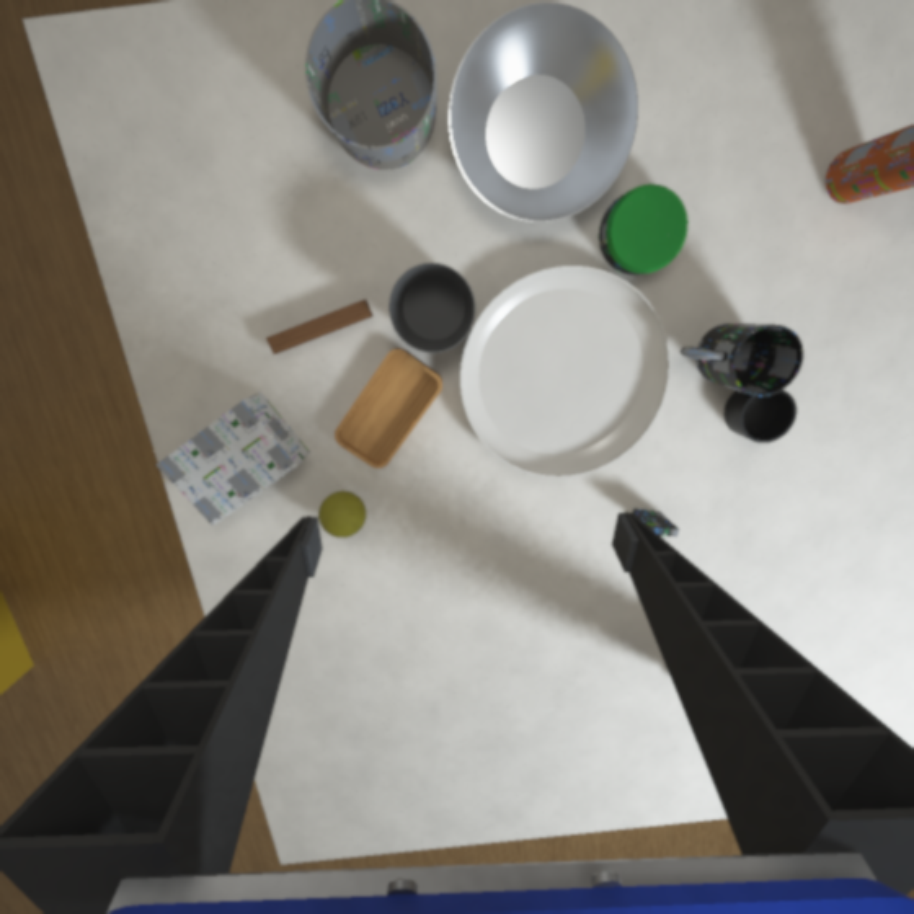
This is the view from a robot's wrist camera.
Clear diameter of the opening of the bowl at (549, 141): 17.5 cm
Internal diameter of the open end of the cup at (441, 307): 8.2 cm
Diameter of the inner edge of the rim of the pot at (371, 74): 10.8 cm
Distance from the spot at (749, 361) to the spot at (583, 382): 19.4 cm
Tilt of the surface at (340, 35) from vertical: 1°
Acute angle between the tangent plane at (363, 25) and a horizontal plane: 89°
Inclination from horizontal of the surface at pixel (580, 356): 0°
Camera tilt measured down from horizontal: 73°
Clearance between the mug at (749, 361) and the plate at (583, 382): 1.0 cm
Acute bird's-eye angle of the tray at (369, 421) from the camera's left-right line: 54°
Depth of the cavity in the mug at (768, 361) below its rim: 7.5 cm
